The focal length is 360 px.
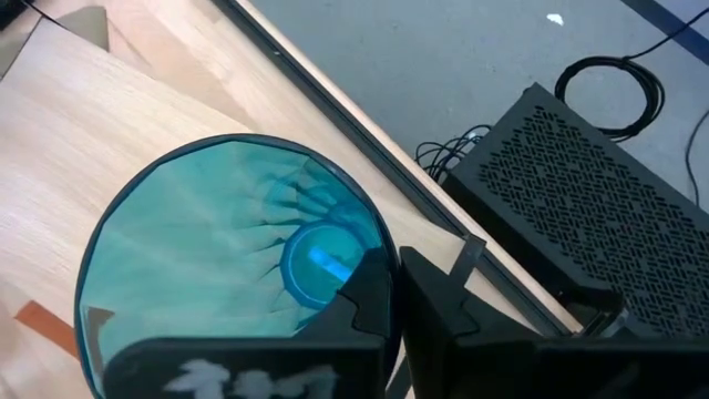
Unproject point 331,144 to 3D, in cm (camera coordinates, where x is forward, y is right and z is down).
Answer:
(41.6, -2.8, -6.4)

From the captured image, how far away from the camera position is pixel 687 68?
1229 millimetres

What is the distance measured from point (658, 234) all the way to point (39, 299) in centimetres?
85.7

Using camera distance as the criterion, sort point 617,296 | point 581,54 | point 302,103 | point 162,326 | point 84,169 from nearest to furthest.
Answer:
point 162,326 < point 84,169 < point 617,296 < point 302,103 < point 581,54

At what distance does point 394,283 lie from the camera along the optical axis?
86mm

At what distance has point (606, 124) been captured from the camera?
117.9 centimetres

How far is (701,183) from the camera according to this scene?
3.850 feet

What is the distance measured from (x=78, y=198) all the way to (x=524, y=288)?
410 millimetres

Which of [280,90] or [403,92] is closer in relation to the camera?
[280,90]

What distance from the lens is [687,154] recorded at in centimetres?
119.0

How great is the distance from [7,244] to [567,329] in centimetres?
50.1

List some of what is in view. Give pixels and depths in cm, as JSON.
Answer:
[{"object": "black perforated box", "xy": [598, 211], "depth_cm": 64.1}]

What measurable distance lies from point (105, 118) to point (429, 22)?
127.5cm

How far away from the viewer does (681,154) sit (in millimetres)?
1191

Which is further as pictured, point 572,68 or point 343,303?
point 572,68

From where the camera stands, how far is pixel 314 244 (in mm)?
134

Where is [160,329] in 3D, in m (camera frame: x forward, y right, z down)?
(0.123, -0.068, 0.045)

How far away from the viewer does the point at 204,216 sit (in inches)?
5.20
